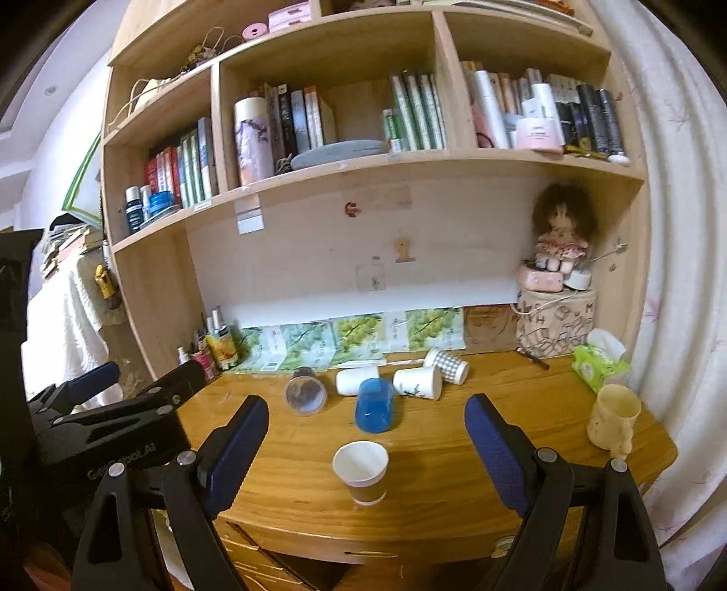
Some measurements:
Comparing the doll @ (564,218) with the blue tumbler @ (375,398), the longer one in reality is the doll.
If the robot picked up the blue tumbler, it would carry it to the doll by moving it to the right in the frame.
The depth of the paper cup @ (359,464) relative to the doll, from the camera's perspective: closer.
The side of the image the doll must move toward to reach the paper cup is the left.
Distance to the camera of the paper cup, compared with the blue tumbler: closer.
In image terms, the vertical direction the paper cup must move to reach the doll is up.
